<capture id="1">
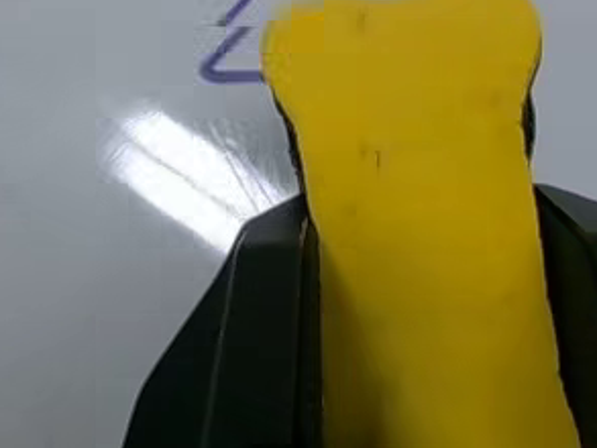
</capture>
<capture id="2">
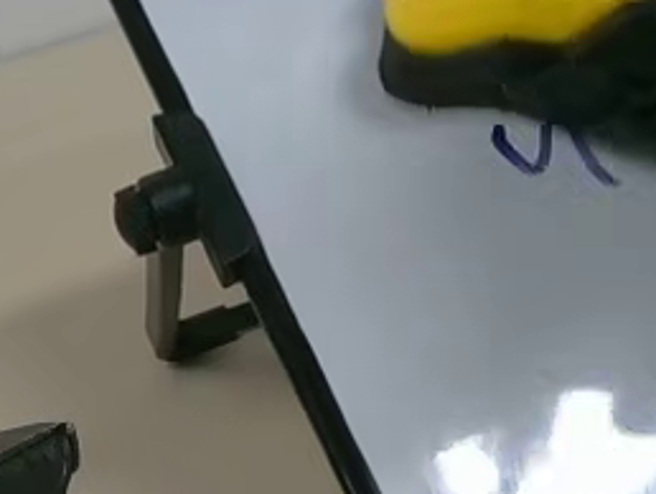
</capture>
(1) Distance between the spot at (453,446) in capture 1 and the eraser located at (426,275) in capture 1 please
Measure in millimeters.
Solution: approximately 17 mm
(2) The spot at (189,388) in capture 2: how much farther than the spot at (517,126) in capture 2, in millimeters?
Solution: approximately 71 mm
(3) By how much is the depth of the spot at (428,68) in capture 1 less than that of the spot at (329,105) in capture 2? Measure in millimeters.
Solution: 97 mm
